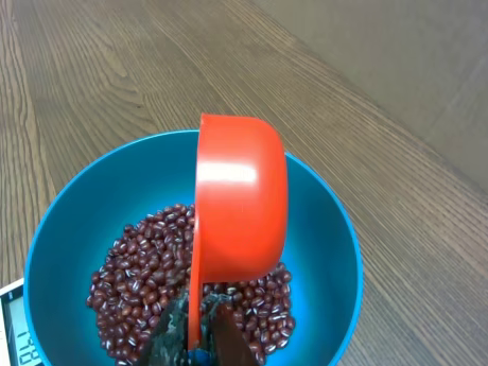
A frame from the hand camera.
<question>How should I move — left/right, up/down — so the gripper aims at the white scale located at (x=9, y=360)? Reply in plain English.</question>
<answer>Move 12.8 cm left and 12.2 cm down to align with the white scale.</answer>
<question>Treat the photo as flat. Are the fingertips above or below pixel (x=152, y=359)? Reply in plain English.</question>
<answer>The fingertips appear above pixel (x=152, y=359) in the photo.</answer>
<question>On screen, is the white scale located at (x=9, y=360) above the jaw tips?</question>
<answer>No.</answer>
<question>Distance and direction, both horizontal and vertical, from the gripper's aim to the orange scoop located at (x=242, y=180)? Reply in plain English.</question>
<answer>The offset is 1.1 cm right and 3.1 cm up.</answer>
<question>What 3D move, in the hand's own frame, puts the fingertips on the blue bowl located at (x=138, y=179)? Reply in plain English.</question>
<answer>Using the gripper's own axes, the move from the fingertips to the blue bowl located at (x=138, y=179) is 4.7 cm left, 2.1 cm down and 14.6 cm forward.</answer>
